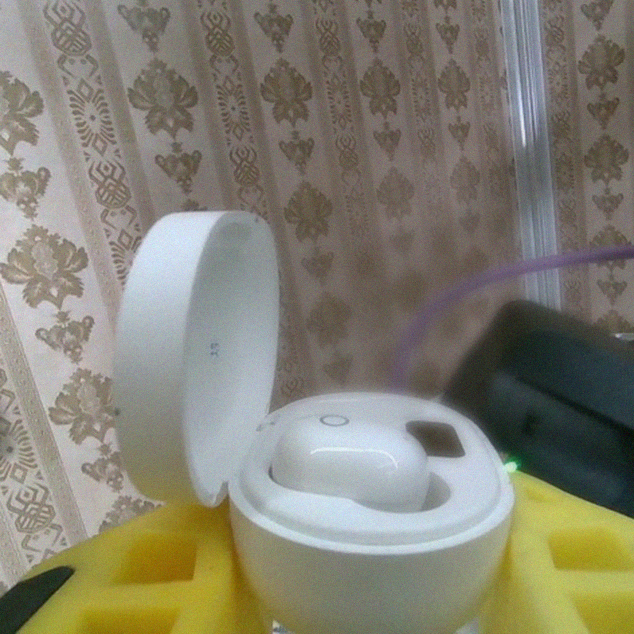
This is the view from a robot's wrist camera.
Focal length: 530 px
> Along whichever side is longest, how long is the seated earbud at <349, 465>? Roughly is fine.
2 centimetres.
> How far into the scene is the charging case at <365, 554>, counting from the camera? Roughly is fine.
5 centimetres.
